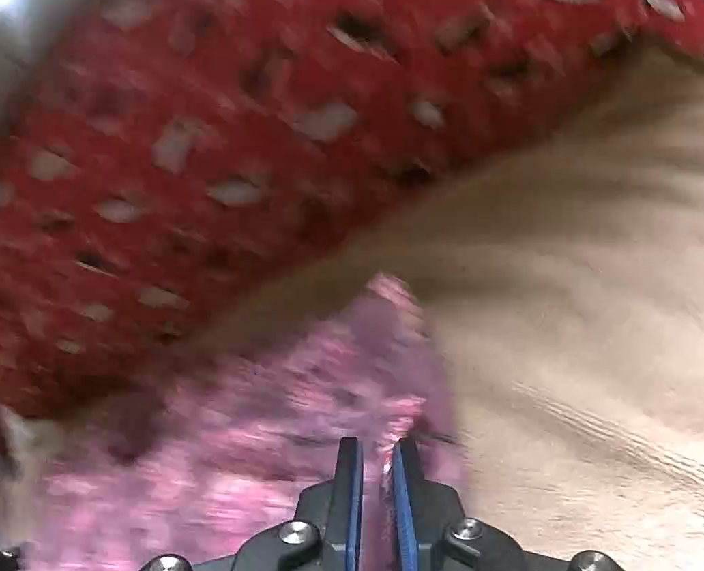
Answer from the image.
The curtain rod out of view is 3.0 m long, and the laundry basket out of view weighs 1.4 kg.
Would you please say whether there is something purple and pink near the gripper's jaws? Yes, there is.
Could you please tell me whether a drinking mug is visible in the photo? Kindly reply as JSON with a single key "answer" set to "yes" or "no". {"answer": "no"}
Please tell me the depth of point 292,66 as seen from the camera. 25.5 cm.
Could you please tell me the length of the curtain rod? 3.0 m
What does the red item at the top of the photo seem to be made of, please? Fabric
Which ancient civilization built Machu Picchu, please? The Inca
